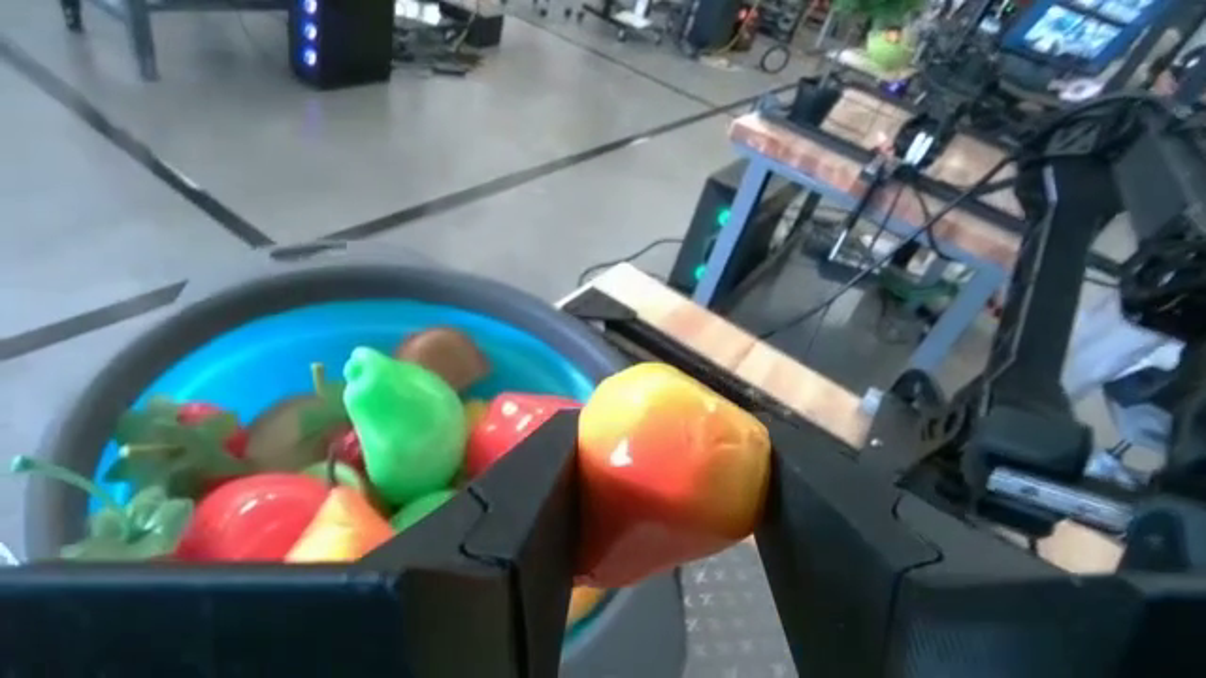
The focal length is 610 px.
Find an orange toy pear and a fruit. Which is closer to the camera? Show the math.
Orange toy pear: pixel (671, 445), depth ~ 8.5 cm
Fruit: pixel (404, 405), depth ~ 19.5 cm
Comparison: 8.5 < 19.5
Closer: orange toy pear
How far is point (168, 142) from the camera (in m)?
2.29
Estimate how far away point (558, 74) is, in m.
4.15
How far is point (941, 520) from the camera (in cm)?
6.7
